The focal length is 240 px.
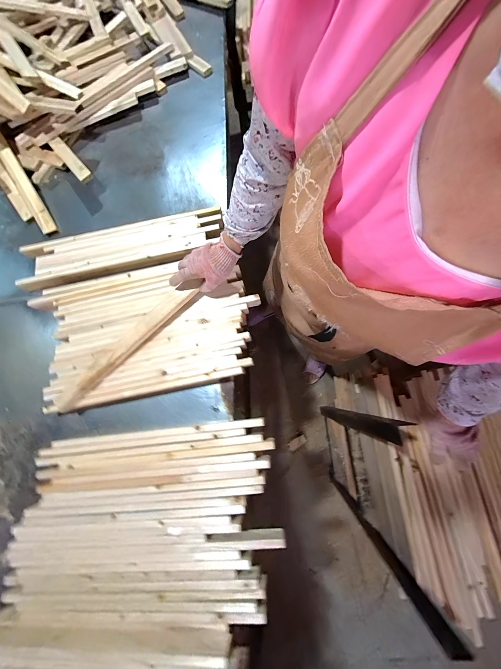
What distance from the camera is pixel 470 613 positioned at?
20.53 inches

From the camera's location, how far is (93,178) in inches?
29.74

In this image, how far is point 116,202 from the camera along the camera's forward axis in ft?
2.413

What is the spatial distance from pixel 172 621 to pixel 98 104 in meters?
1.378

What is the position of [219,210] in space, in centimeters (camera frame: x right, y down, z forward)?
(-8.5, -33.4, 64.1)

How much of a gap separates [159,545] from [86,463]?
233mm

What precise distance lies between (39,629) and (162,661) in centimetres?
25.2

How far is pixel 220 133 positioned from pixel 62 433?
962 millimetres

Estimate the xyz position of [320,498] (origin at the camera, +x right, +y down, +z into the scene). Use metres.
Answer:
(0.300, 0.701, 1.018)

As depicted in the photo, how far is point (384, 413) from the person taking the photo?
635mm

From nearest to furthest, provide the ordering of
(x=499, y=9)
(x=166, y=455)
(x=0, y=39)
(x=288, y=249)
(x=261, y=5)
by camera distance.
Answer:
(x=499, y=9)
(x=261, y=5)
(x=288, y=249)
(x=166, y=455)
(x=0, y=39)

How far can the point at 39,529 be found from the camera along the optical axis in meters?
0.498

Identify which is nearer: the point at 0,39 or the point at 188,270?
the point at 188,270

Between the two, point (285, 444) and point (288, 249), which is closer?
point (288, 249)

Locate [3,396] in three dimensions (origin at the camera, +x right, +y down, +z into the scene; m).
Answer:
(-0.632, 0.158, 0.610)

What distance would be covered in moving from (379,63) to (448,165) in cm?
6.9

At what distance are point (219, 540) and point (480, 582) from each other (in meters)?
0.587

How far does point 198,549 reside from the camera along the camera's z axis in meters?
0.463

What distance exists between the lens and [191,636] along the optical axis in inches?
16.63

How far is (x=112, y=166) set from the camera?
77.3cm

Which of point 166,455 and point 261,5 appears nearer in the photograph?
point 261,5

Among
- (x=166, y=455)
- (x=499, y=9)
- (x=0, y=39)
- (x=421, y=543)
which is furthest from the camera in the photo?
(x=0, y=39)

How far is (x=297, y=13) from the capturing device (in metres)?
0.138
